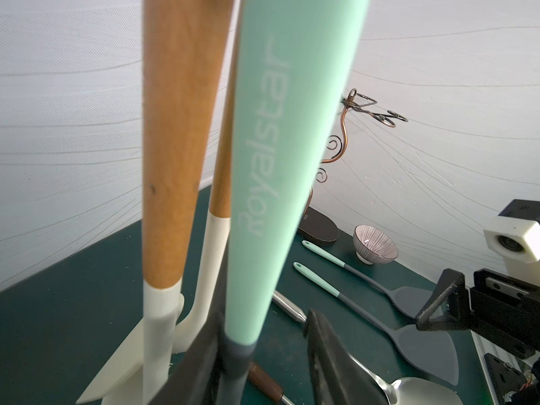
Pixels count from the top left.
**Question:** Is the spot at 331,373 out past 100 millimetres from the camera? (Y/N)
**Answer:** N

**Question:** Tell me the distance from the camera to the spot at 520,293. Give it in mm. Tell me briefly.
**Answer:** Roughly 239 millimetres.

**Question:** What is the distance between the spot at 215,33 and the spot at 363,49, measured point to point in mm? Tell me briefly.
**Answer:** Close to 631 millimetres.

**Question:** Depth-wise, which is further back, the spot at 308,300 or the spot at 215,33? Answer in a sentence.
**Answer:** The spot at 308,300 is further away.

**Question:** Which is at a greater distance from the camera, the spot at 500,287 or the spot at 363,49? Answer in a sentence.
**Answer:** The farther one is the spot at 363,49.

**Question:** What's the depth to the spot at 399,335 in mm? Tell me briefly.
**Answer:** Depth: 441 millimetres.

